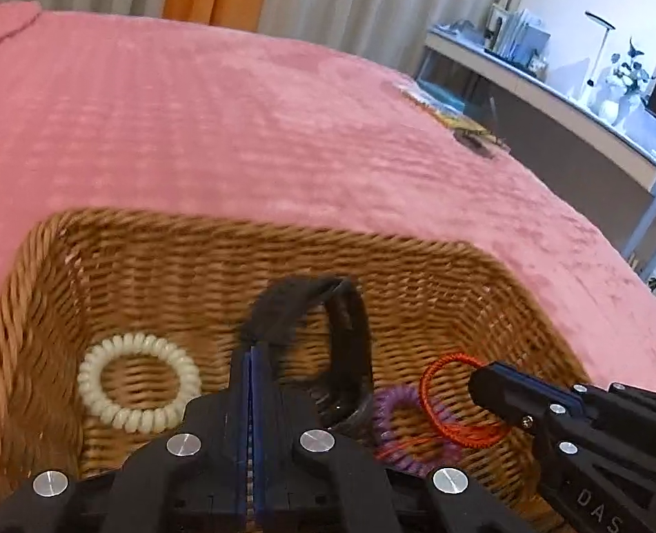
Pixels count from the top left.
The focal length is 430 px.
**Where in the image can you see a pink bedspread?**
<114, 129>

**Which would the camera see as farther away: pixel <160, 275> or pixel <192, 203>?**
pixel <192, 203>

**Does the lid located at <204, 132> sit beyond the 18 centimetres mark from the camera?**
I'd need a view that shows the lid, and this one doesn't.

